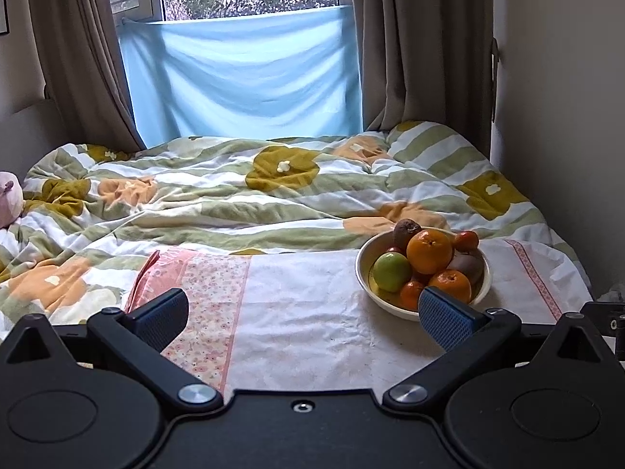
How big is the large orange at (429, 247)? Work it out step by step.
True size ≈ 6.1 cm
Edge pixels: (429, 228), (429, 274)
Size in pixels = 274 − 228 = 46 px
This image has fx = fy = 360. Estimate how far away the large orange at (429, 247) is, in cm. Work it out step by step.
Depth = focal length × true size / size in pixels = 360 × 6.1 / 46 = 47.7 cm
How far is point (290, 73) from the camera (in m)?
1.599
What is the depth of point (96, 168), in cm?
129.1
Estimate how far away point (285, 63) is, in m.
1.575
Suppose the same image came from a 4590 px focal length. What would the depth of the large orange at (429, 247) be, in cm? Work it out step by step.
Depth = focal length × true size / size in pixels = 4590 × 6.1 / 46 = 608.7 cm
